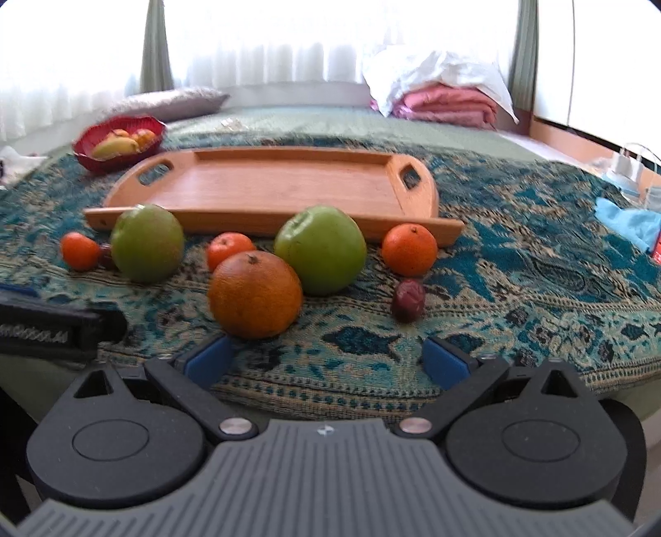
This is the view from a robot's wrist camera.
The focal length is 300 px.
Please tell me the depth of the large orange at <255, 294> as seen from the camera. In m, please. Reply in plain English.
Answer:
Depth: 0.15 m.
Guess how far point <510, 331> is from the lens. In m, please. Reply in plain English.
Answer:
Looks like 0.16 m.
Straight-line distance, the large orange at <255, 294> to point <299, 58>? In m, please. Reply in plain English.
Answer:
Around 1.80 m.
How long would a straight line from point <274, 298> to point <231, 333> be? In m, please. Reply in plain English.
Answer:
That's roughly 0.03 m.
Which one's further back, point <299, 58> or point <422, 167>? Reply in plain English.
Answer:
Point <299, 58> is further away.
